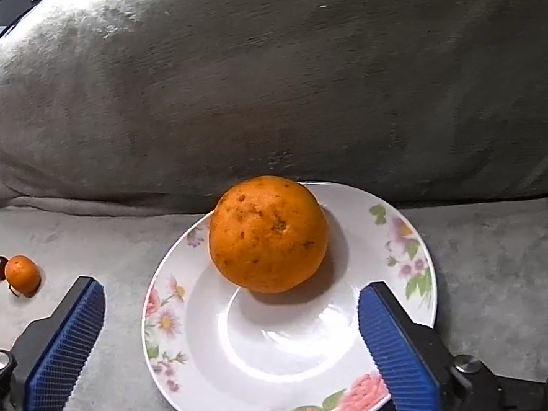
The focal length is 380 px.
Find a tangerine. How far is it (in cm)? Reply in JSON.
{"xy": [268, 229], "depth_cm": 21.2}
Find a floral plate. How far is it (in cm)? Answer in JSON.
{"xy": [251, 366], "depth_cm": 21.2}
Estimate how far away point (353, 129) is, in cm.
23.7
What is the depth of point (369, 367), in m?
0.17
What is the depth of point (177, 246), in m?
0.27
